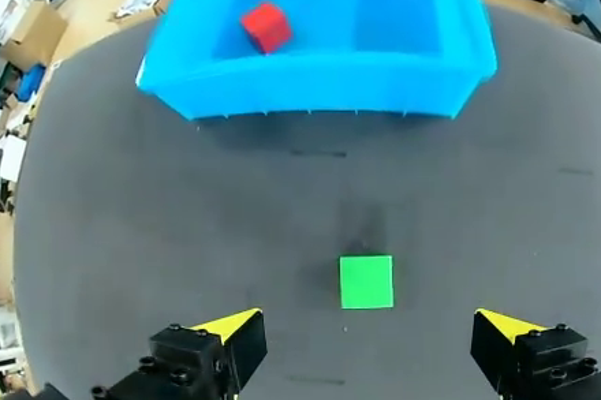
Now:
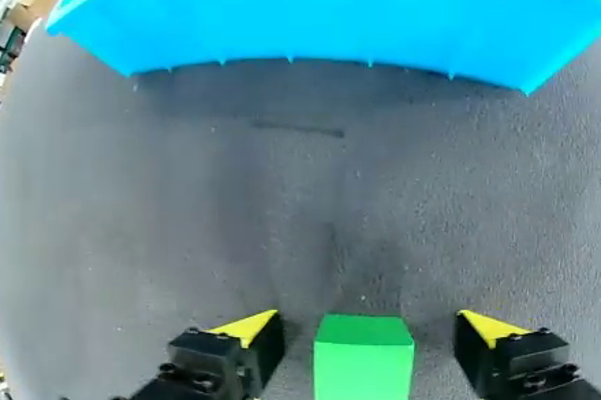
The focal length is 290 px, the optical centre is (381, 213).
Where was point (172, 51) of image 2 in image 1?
[231, 106]
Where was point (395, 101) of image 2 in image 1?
[373, 133]
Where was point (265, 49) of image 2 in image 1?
[294, 106]
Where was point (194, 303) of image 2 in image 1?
[260, 261]
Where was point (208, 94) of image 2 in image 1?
[259, 134]
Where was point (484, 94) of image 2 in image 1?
[425, 122]
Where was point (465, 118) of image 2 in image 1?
[414, 137]
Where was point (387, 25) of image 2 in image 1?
[364, 91]
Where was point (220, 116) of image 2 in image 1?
[270, 147]
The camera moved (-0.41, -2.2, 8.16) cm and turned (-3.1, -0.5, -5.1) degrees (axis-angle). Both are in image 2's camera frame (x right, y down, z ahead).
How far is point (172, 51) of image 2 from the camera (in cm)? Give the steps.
Match in image 1: (231, 106)
Lens distortion: too large to triangulate
Estimated depth ≈ 8.7 cm
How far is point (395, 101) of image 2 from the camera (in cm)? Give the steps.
Match in image 1: (373, 133)
Lens distortion: too large to triangulate
Estimated depth ≈ 10.5 cm
